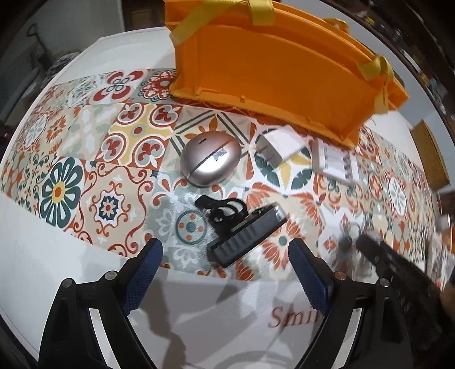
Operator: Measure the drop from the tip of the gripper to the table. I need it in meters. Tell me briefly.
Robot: The tips are 0.030 meters up.
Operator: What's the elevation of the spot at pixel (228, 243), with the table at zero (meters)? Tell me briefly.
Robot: Its height is 0.029 meters.
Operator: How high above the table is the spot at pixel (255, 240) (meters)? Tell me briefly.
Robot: Its height is 0.028 meters.
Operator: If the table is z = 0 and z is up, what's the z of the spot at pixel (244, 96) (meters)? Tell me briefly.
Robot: Its height is 0.021 meters.
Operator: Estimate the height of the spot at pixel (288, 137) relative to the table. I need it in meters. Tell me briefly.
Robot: It's 0.023 meters up.
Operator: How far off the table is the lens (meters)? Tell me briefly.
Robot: It's 0.164 meters up.
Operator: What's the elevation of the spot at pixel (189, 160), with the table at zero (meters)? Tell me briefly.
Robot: It's 0.026 meters up.
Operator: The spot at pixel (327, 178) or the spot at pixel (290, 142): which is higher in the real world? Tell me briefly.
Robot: The spot at pixel (290, 142) is higher.
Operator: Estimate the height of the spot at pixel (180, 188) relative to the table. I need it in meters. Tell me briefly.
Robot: Its height is 0.000 meters.
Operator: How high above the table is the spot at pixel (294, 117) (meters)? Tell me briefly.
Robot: It's 0.016 meters up.
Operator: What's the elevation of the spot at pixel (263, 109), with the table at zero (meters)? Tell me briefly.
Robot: Its height is 0.016 meters.
